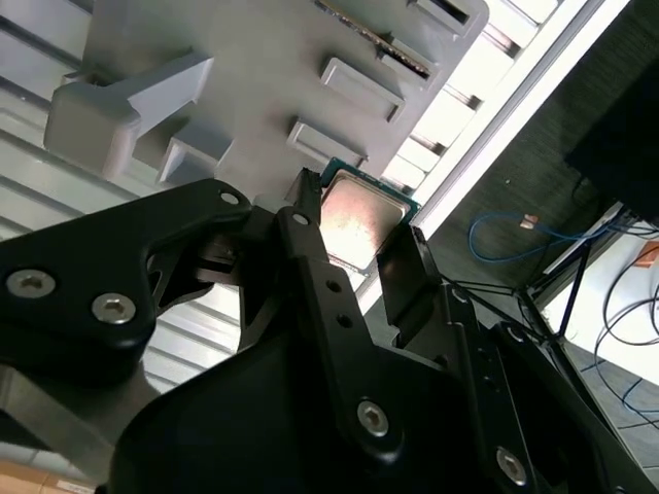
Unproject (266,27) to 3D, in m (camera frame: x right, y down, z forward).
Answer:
(-0.040, -0.139, 0.258)

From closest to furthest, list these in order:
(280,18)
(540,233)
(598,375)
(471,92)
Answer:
(280,18)
(471,92)
(540,233)
(598,375)

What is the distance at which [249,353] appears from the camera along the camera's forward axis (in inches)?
2.89

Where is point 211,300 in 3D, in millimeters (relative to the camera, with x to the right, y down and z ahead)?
(-111, 52, 385)

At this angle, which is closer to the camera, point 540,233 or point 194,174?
point 194,174

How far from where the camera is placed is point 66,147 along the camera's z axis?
6.17 inches

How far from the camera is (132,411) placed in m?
0.063

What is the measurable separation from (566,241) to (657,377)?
2.291ft

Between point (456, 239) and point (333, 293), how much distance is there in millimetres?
1324

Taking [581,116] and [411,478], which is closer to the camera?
[411,478]

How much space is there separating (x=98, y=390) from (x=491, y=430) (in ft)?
0.219

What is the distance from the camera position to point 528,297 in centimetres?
125.5

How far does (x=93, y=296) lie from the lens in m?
0.065

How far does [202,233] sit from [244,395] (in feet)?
0.149

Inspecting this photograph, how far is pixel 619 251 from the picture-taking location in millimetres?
1176

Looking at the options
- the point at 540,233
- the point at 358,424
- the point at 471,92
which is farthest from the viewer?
the point at 540,233

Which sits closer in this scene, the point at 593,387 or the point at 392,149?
the point at 392,149

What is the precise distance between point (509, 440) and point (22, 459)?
105.2 centimetres

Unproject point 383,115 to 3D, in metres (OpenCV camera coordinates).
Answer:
(0.037, -0.088, 0.277)

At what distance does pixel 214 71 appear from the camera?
27.2cm

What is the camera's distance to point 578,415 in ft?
0.299

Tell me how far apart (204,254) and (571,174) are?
1.348 m

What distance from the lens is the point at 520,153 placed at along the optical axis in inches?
46.27
